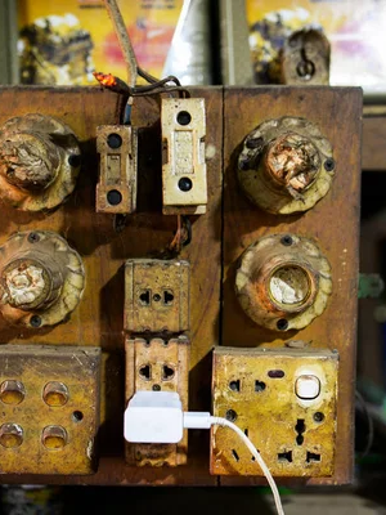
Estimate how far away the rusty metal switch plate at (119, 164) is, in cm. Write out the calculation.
Edge pixels: (117, 124), (116, 214)
True span ≈ 10.7 cm
Span in pixels = √((117 - 116)² + (214 - 124)²) = 90 px
Focal length ≈ 540 px
Distance = focal length · true span / span in pixels = 540 · 10.7 / 90 = 64.2 cm
